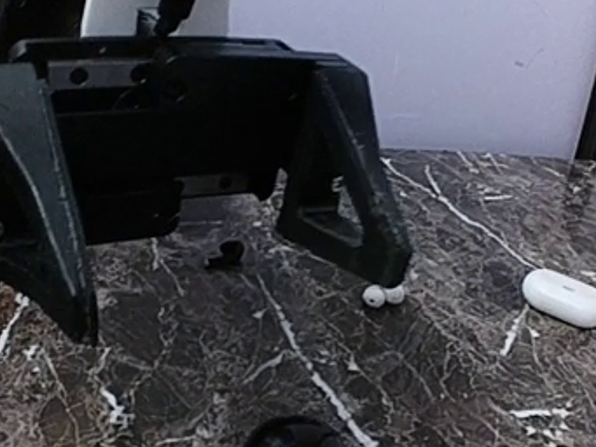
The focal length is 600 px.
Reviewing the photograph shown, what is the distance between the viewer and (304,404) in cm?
30.6

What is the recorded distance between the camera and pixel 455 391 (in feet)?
1.070

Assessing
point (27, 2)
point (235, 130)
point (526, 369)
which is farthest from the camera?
point (526, 369)

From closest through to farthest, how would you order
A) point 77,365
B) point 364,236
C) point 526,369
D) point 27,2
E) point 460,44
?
point 364,236, point 27,2, point 77,365, point 526,369, point 460,44

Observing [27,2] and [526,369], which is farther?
[526,369]

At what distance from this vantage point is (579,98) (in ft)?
2.593

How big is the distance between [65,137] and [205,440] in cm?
16.7

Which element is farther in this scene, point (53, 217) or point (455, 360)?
point (455, 360)

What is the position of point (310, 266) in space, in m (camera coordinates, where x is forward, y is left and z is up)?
(0.435, -0.009, -0.031)

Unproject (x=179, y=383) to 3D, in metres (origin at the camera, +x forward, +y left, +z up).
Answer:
(0.310, 0.064, -0.085)

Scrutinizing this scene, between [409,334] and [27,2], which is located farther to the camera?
[409,334]

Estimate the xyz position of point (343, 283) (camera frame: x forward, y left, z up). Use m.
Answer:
(0.418, -0.032, -0.042)

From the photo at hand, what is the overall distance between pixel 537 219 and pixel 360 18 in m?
0.303

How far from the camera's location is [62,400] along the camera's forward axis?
0.939 feet

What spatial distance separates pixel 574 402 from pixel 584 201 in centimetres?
36.5

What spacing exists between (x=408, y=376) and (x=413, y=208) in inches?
9.40

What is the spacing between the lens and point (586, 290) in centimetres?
39.9

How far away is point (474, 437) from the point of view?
294mm

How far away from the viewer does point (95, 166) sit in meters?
0.189

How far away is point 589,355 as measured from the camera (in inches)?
14.50

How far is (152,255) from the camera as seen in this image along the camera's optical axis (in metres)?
0.425

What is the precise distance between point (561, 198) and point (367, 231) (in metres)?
0.532

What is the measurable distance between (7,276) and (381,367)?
23.7cm
